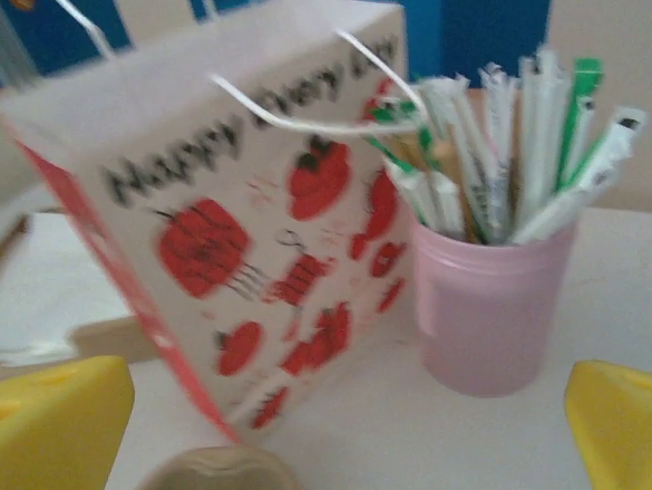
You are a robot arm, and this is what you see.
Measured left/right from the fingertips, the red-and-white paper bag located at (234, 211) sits 2.3 inches left.
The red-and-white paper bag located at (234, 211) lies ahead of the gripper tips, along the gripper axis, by 5.4 inches.
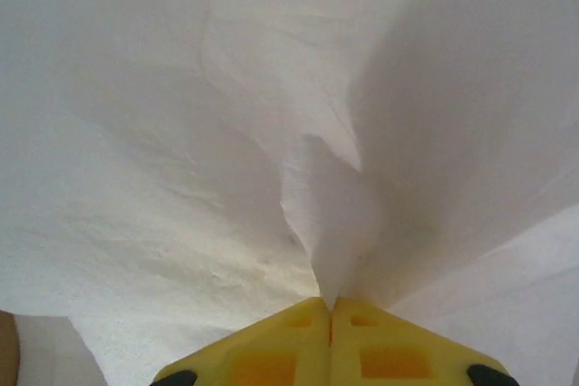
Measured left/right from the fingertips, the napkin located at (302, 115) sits 0.4 inches left.
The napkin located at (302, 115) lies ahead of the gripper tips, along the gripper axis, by 3.5 inches.
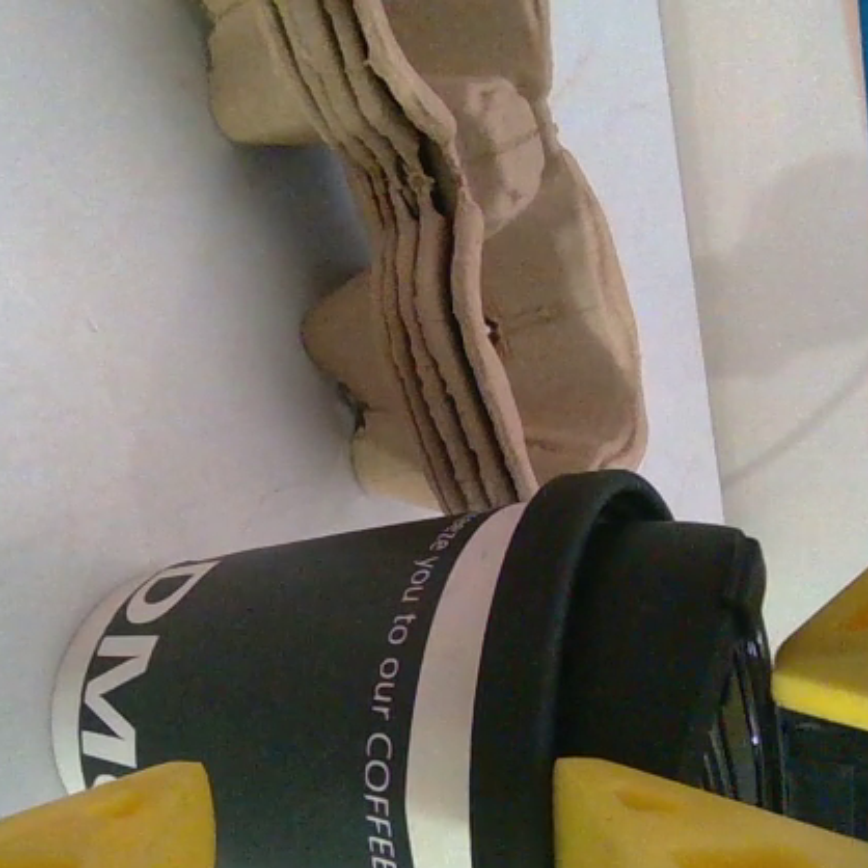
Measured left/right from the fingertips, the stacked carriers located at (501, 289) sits 1.6 inches right.
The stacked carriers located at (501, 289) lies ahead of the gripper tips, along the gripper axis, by 7.8 inches.
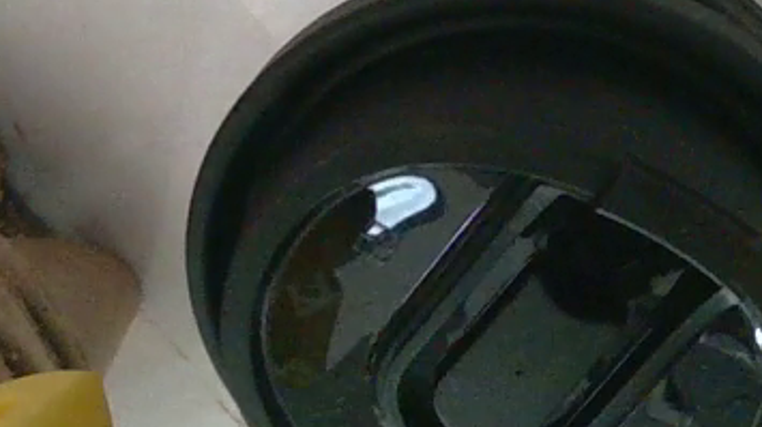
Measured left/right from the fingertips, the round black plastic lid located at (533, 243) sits 0.3 inches right.
